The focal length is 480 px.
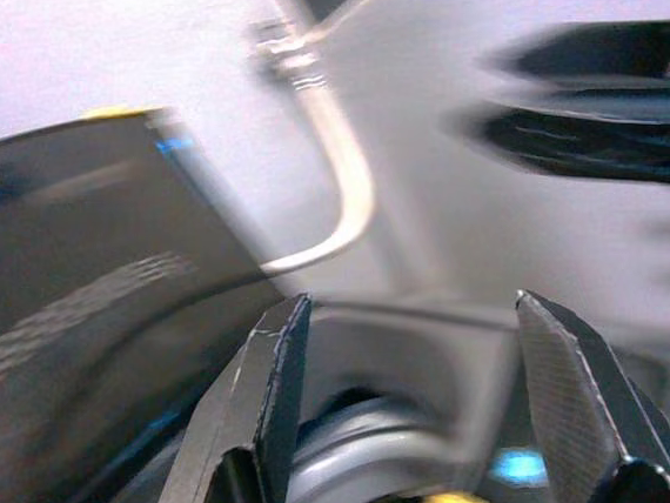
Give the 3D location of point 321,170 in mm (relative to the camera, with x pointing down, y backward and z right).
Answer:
(-128, -762, -21)

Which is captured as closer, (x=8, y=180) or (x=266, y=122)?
(x=8, y=180)

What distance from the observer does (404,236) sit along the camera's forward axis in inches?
34.02

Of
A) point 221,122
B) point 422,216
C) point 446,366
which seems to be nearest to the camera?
point 446,366

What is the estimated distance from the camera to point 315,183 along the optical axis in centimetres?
75.4

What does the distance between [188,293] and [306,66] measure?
45.7 centimetres

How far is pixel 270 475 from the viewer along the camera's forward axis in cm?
7.4

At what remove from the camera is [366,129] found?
2.647 feet

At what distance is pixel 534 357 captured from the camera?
3.89 inches

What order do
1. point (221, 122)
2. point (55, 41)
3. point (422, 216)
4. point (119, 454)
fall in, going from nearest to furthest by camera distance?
point (119, 454) < point (55, 41) < point (221, 122) < point (422, 216)

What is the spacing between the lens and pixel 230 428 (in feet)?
0.234

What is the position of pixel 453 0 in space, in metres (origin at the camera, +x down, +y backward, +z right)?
(-0.307, -0.576, 0.144)

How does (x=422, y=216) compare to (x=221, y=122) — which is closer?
(x=221, y=122)

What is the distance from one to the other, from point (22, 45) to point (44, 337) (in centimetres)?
34.0

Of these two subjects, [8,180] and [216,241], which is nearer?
[8,180]

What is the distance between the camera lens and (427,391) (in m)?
0.392

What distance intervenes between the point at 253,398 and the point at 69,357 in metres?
0.402

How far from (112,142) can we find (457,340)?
0.350m

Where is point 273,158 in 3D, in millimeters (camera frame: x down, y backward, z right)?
(-140, -721, -92)

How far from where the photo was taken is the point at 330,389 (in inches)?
19.32

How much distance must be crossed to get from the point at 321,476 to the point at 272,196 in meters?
0.393

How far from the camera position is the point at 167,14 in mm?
624

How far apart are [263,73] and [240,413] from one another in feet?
2.358
